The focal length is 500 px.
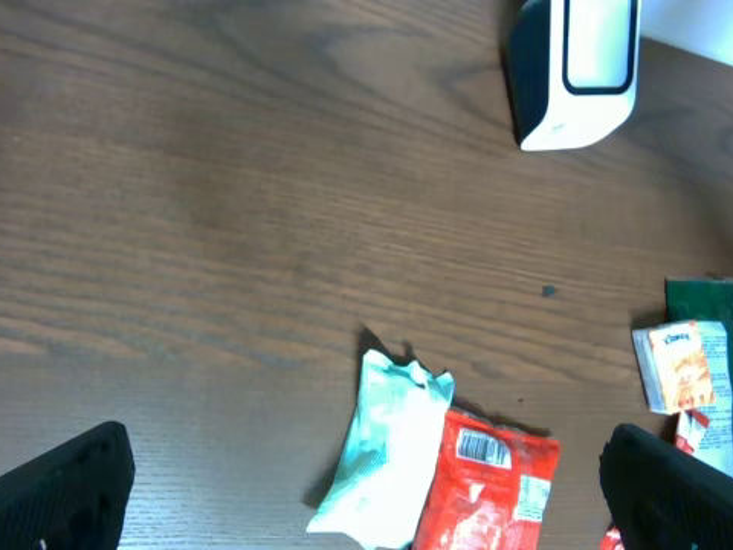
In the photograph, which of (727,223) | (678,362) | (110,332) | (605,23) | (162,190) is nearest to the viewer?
(110,332)

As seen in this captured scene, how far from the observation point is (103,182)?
1.089 ft

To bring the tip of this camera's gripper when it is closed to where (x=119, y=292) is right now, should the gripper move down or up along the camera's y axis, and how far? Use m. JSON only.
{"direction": "up", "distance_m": 0.022}

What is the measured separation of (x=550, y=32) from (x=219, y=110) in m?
0.255

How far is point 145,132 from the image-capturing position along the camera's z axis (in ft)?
1.131

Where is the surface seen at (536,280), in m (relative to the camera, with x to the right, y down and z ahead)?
(0.148, 0.005, 0.432)

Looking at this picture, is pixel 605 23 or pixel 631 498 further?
pixel 605 23

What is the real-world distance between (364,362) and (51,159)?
0.250 meters

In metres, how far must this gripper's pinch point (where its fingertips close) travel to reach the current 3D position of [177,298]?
0.275

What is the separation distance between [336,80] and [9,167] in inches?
9.36

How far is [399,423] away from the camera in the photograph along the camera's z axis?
0.343m

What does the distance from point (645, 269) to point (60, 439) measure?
19.61 inches

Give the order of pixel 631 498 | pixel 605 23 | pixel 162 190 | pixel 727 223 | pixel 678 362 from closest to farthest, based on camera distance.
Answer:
pixel 631 498
pixel 162 190
pixel 605 23
pixel 678 362
pixel 727 223

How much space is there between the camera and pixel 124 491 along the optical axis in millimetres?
94

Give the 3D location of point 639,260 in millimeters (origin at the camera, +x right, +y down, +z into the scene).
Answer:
(259, -14, 471)

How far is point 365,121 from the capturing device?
39.9cm

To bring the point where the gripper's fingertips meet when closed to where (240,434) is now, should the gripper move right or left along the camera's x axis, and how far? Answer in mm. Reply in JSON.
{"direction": "left", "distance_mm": 85}

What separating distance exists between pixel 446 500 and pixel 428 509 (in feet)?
0.050

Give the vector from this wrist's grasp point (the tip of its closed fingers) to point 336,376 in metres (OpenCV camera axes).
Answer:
(-0.020, 0.041, 0.271)

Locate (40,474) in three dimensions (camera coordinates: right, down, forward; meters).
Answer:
(-0.048, 0.029, 0.072)

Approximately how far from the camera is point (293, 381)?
356 mm

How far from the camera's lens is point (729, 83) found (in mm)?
544

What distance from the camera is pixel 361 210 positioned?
0.389 meters

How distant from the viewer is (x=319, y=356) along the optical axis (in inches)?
14.32

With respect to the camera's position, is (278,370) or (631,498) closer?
(631,498)

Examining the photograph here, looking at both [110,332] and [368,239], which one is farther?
[368,239]

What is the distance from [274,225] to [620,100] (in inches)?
11.72
